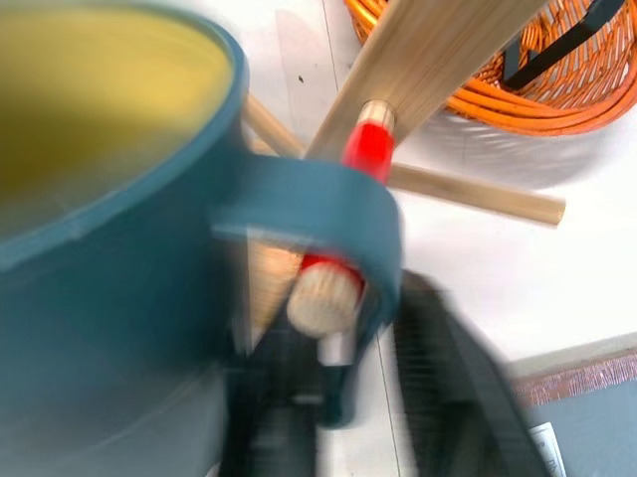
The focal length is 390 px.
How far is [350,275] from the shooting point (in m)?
0.07

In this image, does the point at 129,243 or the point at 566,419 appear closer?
the point at 129,243

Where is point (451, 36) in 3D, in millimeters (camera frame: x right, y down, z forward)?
(32, -47, 90)

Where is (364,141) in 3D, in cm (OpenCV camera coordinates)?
(1.3, -2.4, 9.9)

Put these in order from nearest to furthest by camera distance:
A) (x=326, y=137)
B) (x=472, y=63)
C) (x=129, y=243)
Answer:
(x=129, y=243) → (x=472, y=63) → (x=326, y=137)

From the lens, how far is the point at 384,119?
11.1 centimetres

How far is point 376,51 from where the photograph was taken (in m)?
0.10

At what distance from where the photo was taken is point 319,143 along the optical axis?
0.14 metres

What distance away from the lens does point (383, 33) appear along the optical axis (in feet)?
0.31

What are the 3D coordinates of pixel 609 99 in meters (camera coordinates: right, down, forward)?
(0.186, -0.087, 0.244)

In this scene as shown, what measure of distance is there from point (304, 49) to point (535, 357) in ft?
0.86

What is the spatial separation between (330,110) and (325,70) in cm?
18.2

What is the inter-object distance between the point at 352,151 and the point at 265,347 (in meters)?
0.06

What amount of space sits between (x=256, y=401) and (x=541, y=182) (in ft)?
0.92

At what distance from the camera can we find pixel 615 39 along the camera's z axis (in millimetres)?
263

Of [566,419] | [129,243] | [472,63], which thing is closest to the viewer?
[129,243]

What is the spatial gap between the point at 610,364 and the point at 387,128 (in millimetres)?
249

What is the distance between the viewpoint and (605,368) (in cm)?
24.9

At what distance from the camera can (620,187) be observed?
0.28m

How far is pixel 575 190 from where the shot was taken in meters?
0.28

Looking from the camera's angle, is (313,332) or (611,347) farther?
(611,347)

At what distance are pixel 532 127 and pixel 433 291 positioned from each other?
0.21m

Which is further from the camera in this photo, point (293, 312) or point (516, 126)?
point (516, 126)
